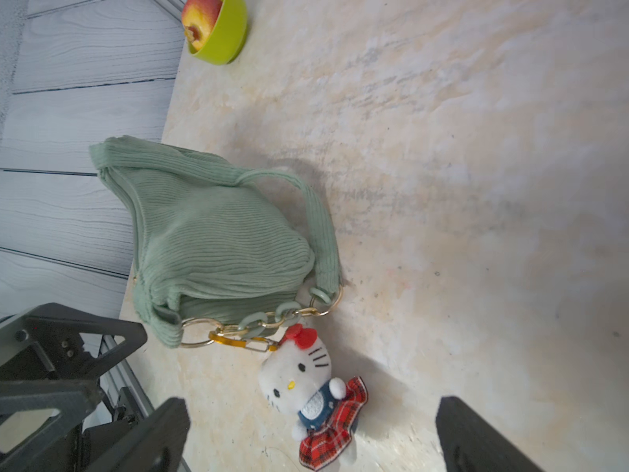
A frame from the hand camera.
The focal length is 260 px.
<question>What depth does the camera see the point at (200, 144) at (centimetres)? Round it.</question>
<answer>About 43 centimetres.</answer>
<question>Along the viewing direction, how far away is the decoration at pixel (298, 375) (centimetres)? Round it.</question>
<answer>That's 17 centimetres.</answer>
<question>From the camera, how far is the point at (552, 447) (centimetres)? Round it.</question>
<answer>Roughly 12 centimetres.</answer>
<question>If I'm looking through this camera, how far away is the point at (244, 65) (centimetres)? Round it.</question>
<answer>Roughly 38 centimetres from the viewpoint.</answer>
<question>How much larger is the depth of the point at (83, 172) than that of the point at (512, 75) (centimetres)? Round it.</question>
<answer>36 centimetres, approximately.</answer>
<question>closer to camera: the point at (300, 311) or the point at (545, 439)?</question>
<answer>The point at (545, 439), I think.</answer>
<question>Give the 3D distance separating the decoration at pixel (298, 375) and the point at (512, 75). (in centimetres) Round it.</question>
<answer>Approximately 22 centimetres.</answer>
